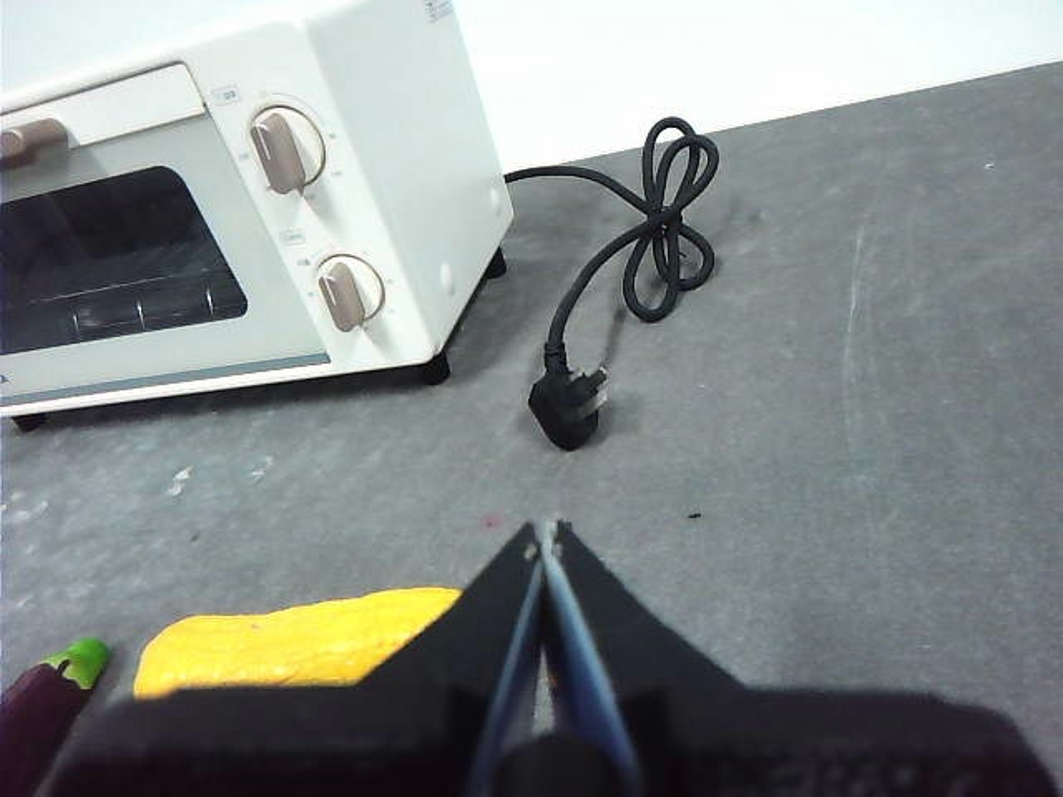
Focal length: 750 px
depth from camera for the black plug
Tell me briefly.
34.7 centimetres, roughly.
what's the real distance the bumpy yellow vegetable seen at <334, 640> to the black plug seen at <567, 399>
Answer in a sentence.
They're about 15.0 centimetres apart.
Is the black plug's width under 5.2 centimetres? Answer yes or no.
Yes
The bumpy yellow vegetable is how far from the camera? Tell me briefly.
Around 24.7 centimetres.
